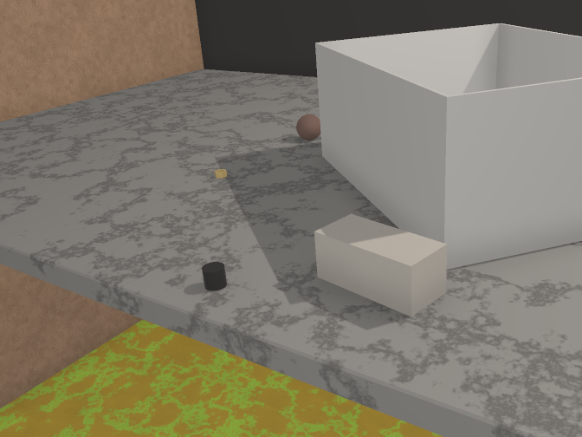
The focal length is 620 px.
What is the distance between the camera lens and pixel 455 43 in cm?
94.4

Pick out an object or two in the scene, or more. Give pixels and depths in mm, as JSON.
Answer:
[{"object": "block", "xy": [382, 263], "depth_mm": 537}, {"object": "ball", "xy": [308, 127], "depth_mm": 1018}, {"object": "cylinder", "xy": [214, 276], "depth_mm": 597}]

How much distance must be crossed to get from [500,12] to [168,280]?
36.88 inches

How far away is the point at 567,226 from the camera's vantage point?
24.51 inches

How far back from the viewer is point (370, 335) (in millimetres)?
512

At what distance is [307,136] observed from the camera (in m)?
1.03

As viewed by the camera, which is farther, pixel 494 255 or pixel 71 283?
pixel 71 283

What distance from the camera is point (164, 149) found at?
1.06m

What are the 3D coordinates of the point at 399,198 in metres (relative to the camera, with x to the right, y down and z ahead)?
(0.120, -0.021, 0.682)

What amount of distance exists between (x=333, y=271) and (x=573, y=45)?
473mm

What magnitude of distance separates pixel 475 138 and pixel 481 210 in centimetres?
7.3

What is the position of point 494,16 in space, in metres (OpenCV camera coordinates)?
(0.410, -0.408, 1.241)

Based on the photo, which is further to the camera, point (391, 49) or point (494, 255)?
point (391, 49)

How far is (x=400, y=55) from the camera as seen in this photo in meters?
0.93

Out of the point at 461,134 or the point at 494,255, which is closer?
the point at 461,134

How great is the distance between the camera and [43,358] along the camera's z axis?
5.009 feet

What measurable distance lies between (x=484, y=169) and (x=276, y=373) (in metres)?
1.02

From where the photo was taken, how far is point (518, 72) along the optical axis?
3.024 ft
